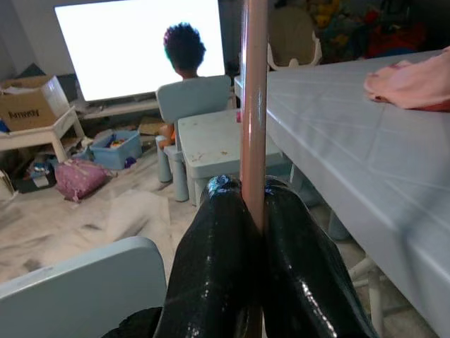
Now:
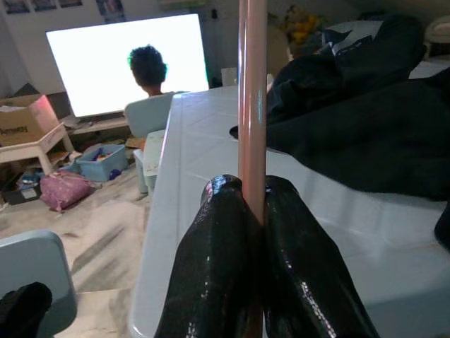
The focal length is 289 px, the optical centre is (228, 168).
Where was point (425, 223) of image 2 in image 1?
out of view
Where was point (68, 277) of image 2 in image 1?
hidden
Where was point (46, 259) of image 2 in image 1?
[151, 272]
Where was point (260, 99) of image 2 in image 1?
moved
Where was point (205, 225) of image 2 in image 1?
on the gripper
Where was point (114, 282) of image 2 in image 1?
hidden
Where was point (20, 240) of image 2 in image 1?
[123, 249]
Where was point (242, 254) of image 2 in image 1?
on the gripper
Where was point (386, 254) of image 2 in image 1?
out of view
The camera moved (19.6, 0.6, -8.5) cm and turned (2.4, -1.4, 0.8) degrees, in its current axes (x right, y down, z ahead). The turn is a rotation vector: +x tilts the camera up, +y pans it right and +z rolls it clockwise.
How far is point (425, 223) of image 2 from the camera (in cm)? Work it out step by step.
Match in image 1: out of view, so can't triangulate
Estimated depth ≈ 20.7 cm
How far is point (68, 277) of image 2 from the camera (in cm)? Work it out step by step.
Match in image 1: hidden, so can't triangulate
Estimated depth ≈ 48.2 cm
